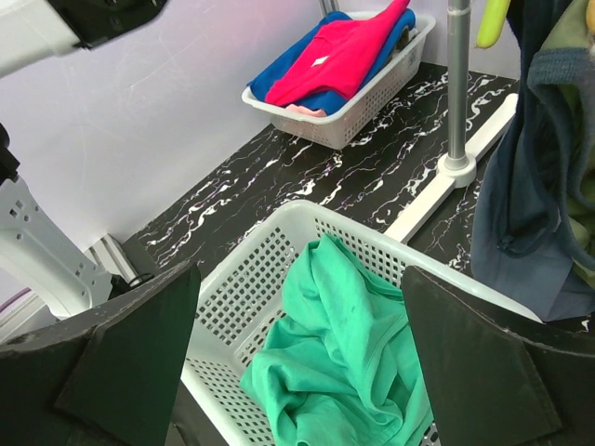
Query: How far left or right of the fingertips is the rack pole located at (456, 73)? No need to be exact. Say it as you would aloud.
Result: Right by one hundred ninety-one millimetres.
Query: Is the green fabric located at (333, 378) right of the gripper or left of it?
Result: Right.
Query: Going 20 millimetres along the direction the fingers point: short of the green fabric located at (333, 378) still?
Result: Yes.
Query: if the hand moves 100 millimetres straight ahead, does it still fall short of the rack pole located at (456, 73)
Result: Yes.
